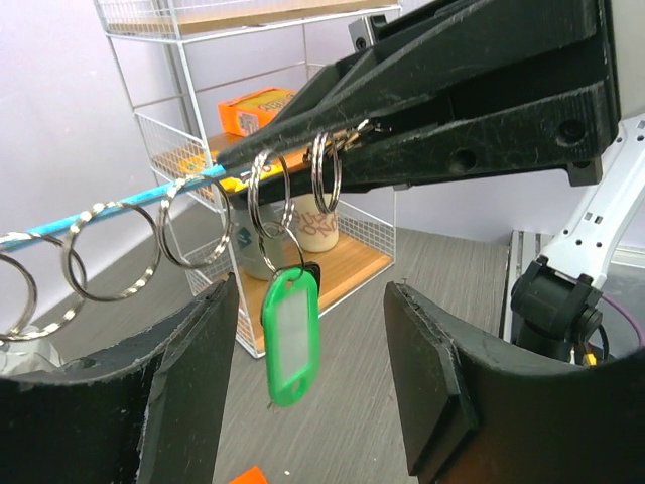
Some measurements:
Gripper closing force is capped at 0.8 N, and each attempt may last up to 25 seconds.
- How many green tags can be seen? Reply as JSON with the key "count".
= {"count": 1}
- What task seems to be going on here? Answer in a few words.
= Handling key rings on a rod
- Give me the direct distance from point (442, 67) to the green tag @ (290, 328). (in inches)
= 3.7
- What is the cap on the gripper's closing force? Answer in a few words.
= 0.8 N
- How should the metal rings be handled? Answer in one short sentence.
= Grip them gently and move slowly so they don't bend or snag on each other.
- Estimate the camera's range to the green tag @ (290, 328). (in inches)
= 4.8
